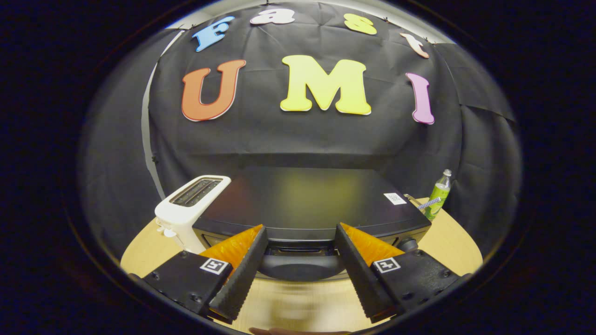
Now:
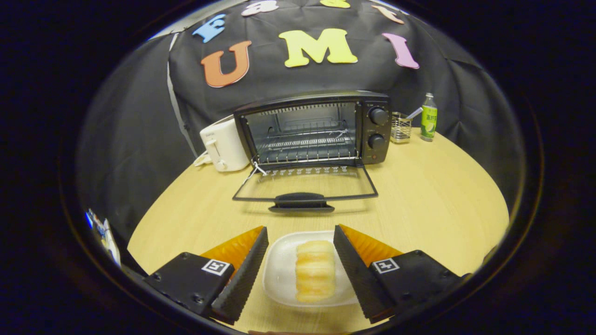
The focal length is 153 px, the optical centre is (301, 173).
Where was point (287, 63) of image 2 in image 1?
[283, 104]
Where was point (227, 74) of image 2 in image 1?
[207, 104]
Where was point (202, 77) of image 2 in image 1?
[178, 101]
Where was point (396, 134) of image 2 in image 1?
hidden
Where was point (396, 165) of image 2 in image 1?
hidden
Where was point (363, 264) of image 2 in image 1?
on the gripper
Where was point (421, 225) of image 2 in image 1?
out of view
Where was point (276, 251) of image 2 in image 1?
out of view
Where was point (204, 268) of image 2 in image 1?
on the gripper
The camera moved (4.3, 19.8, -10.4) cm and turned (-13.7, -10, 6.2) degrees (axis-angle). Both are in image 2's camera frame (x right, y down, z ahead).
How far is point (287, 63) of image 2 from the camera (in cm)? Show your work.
In image 1: (283, 104)
Lens distortion: too large to triangulate
Depth ≈ 51.4 cm
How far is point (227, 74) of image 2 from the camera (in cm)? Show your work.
In image 1: (207, 104)
Lens distortion: too large to triangulate
Depth ≈ 53.8 cm
